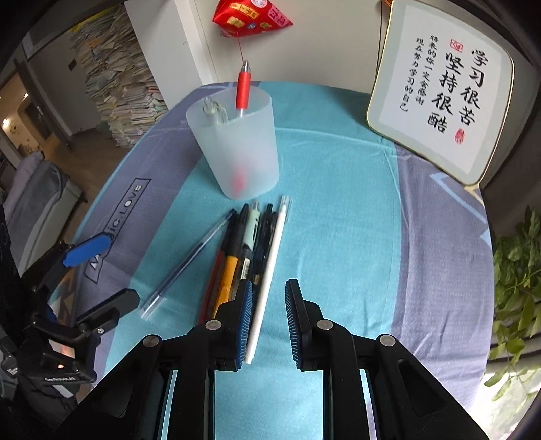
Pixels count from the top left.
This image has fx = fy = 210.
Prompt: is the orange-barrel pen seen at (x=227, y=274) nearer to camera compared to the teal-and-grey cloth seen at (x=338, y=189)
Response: yep

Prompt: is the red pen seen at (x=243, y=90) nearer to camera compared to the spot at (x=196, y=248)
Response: yep

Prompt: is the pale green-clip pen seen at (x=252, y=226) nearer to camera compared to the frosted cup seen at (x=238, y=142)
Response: nope

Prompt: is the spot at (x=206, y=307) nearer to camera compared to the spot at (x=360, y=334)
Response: nope

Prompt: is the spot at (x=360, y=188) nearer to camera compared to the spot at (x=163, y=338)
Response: nope

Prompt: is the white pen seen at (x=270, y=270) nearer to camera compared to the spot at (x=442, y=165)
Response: yep

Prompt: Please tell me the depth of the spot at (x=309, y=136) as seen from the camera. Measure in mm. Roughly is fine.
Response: about 251 millimetres

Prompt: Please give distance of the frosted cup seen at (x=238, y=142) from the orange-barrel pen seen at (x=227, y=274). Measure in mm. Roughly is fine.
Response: about 106 millimetres

